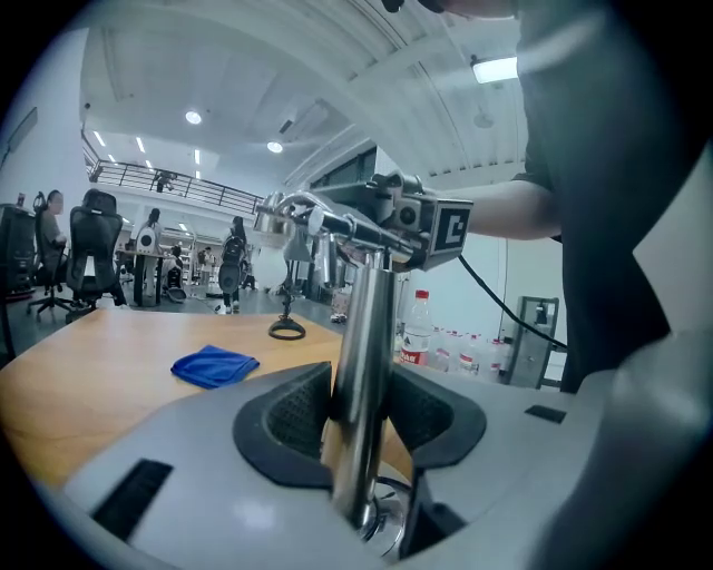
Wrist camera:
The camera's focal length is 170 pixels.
How distant is the upright post at 368,301 from pixel 375,375, in centimeters?
=> 4.1 centimeters
How distant is pixel 244,179 from pixel 382,314, in centimeters?
=> 664.9 centimeters
How distant is pixel 381,363 from pixel 488,255, in centimeters?
=> 261.3 centimeters
How distant is pixel 419,383 from pixel 439,151, in centimeters?
=> 274.9 centimeters
Estimate depth: the upright post at 368,301. I need it in centimeters.
=> 8.9 centimeters
Tell me which of pixel 382,314 and pixel 439,151 sits nearer to the lens.
=> pixel 382,314
How far is pixel 419,383 from where the picture was taken, in centimeters?
=> 7.5 centimeters
